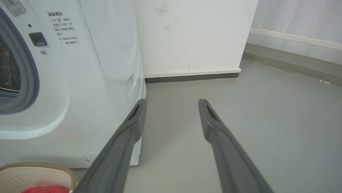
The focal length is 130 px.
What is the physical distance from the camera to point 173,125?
67.7cm

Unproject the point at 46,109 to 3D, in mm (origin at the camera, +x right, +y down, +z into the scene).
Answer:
(-310, 37, 320)

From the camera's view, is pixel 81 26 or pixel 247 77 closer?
pixel 81 26

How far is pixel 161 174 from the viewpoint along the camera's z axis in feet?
1.622

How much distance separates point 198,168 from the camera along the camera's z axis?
1.660ft

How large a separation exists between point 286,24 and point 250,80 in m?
0.656

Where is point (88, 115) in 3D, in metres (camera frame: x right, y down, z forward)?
(-0.195, 0.049, 0.313)

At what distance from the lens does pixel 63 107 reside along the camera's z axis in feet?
1.012

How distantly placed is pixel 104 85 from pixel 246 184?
0.899 feet

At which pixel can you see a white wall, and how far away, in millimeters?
(192,35), 804 millimeters

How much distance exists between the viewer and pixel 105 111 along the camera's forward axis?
310mm

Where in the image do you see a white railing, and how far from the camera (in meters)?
(293, 37), 1.118 meters

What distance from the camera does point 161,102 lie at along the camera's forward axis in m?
0.809

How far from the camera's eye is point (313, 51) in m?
1.110

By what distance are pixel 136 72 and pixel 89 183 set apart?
56.6 cm

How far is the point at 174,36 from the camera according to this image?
802 mm

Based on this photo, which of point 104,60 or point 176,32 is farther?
point 176,32

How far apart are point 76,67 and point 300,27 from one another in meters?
1.593

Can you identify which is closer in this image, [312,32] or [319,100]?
[319,100]
